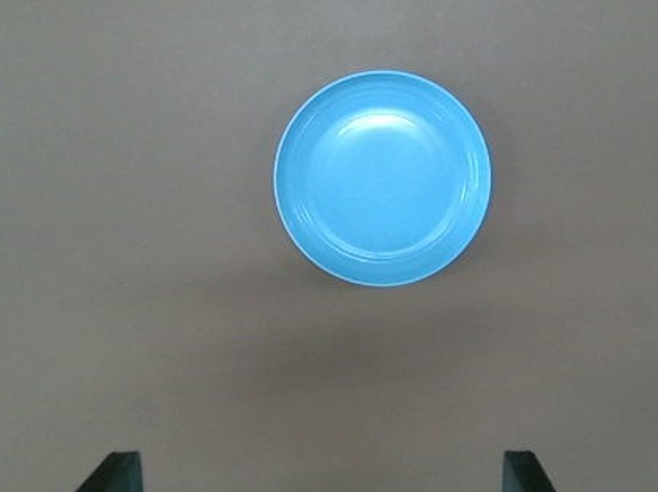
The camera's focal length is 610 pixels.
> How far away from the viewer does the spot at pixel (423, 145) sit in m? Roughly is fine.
0.56 metres.
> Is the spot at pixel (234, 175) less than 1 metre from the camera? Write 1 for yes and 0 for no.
1
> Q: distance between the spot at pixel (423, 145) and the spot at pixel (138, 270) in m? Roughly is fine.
0.30 metres.
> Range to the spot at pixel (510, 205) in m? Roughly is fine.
0.58 metres.
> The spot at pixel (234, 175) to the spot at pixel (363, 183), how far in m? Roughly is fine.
0.12 metres.
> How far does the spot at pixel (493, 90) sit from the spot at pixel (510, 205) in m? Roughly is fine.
0.11 metres.
